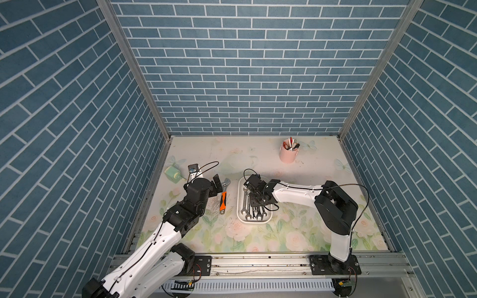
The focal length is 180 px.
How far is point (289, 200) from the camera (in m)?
0.615
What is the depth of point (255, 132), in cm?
125.8
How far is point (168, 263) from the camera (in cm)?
59.2
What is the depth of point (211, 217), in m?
0.883
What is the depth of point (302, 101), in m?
1.064
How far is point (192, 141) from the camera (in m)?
1.218
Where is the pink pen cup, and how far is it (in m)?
(287, 155), 1.036 m
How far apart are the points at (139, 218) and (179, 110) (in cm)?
63.3
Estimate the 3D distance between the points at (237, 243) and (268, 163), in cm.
47.6
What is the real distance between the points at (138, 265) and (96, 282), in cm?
8.1
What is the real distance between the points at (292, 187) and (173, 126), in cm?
93.1
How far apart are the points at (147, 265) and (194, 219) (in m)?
0.153
